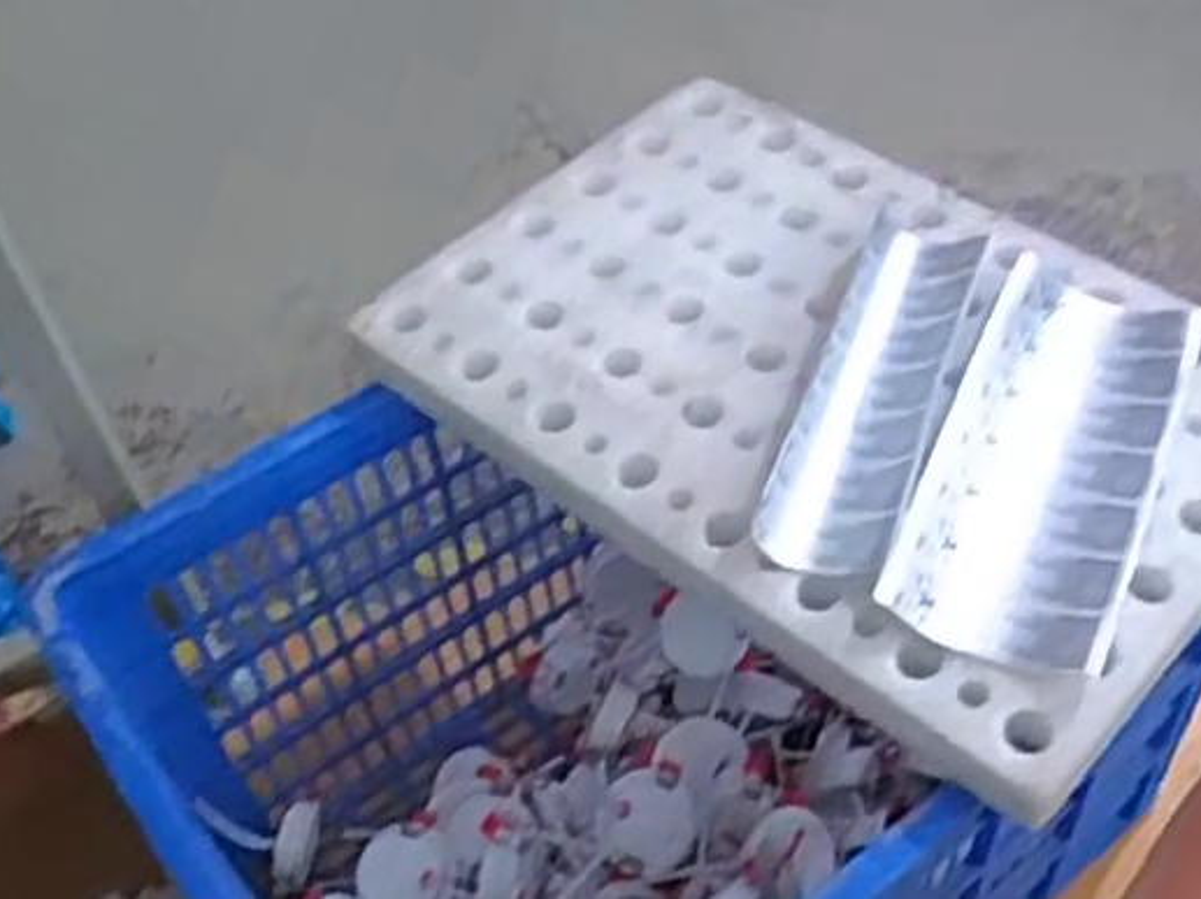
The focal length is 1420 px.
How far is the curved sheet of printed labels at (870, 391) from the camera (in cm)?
90.2
